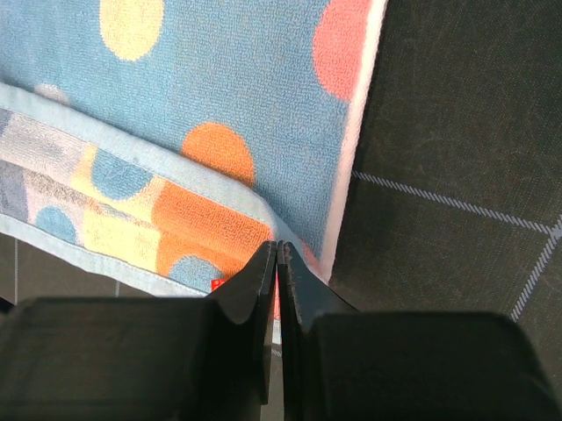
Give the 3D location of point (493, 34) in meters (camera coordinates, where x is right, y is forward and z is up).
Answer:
(0.080, 0.128, 0.066)

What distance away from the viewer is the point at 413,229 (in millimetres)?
153

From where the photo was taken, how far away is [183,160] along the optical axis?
0.177 metres

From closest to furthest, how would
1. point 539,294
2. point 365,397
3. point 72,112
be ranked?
point 365,397, point 539,294, point 72,112

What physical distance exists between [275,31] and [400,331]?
149 mm

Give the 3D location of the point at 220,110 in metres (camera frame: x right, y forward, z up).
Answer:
(-0.030, 0.167, 0.048)

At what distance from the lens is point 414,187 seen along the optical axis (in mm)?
149

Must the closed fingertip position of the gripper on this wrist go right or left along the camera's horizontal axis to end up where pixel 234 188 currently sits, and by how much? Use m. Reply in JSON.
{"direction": "left", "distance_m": 0.021}

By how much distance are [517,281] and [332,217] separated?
0.266 ft

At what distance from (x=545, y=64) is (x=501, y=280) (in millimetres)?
85

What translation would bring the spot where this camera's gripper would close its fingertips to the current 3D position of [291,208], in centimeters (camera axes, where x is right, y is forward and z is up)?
(0.7, 1.5, 1.9)

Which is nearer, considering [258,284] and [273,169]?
[258,284]

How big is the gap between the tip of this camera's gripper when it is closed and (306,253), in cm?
2.1

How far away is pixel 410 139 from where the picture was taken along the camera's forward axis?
146mm

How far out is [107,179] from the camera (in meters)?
0.196

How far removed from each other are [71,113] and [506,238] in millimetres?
235

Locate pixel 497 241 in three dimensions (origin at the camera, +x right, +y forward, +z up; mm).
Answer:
(89, 141, -13)

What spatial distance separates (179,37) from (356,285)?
0.490 feet

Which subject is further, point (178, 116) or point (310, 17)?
point (178, 116)

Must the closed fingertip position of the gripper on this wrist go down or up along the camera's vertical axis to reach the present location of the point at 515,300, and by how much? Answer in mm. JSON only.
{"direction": "down", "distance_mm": 20}

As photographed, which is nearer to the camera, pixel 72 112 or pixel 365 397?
pixel 365 397

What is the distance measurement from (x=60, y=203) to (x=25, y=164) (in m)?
0.032

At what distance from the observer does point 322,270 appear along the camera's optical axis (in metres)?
0.167

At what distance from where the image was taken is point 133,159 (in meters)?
0.188

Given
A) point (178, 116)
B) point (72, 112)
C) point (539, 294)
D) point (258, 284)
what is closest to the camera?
point (258, 284)

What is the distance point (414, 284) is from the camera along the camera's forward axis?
15.7cm

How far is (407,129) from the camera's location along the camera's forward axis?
146mm
